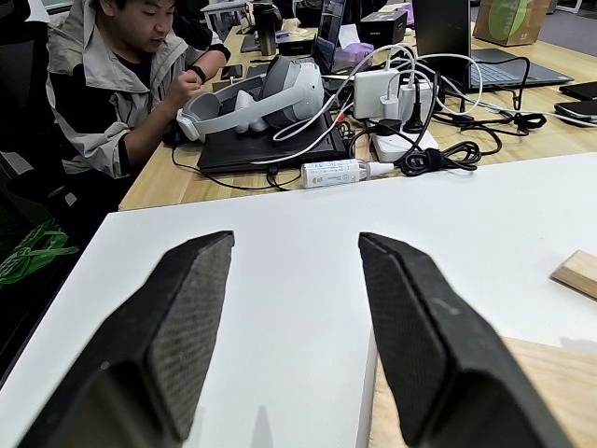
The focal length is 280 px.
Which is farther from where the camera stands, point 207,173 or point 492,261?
point 207,173

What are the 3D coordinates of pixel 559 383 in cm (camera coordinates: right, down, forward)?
(18.0, 10.4, 19.2)

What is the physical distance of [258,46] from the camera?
4.414ft

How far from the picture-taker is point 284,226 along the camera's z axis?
0.38 meters

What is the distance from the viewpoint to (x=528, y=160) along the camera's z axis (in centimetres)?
43.1

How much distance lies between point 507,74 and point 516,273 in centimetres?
68.4

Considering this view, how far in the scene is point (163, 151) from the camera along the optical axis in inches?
23.66

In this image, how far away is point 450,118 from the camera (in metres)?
0.57

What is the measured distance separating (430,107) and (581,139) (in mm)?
276

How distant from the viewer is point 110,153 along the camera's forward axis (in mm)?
762

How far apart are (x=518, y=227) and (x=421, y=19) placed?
2.527 ft

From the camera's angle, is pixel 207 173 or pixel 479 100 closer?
pixel 207 173

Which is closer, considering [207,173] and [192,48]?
[207,173]

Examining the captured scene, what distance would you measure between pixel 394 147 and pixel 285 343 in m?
0.36

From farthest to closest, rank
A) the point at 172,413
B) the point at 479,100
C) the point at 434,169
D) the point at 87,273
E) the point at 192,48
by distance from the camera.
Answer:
1. the point at 192,48
2. the point at 479,100
3. the point at 434,169
4. the point at 87,273
5. the point at 172,413

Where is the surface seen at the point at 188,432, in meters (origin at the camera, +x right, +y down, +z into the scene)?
(-0.026, 0.049, 0.069)

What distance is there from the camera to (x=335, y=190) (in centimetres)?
42.2

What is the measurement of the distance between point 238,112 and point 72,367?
520 mm

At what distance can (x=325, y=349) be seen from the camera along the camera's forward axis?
0.825ft

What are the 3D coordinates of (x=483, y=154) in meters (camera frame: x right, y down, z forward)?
(0.311, -0.127, 0.472)

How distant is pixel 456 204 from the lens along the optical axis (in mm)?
373

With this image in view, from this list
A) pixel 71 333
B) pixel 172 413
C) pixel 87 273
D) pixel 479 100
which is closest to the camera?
pixel 172 413

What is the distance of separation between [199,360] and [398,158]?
1.502 ft
